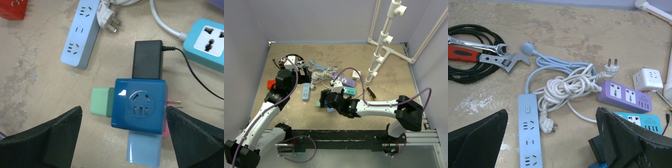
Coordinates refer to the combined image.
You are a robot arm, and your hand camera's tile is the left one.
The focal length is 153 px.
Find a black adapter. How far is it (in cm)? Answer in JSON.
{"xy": [147, 59], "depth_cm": 18.3}
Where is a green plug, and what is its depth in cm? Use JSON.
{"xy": [100, 101], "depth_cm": 21.5}
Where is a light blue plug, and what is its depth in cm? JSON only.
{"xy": [143, 148], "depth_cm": 18.2}
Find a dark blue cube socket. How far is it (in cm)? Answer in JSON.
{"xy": [139, 106], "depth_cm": 16.4}
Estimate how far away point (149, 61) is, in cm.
18.2
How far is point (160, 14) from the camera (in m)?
0.25
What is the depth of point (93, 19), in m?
0.26
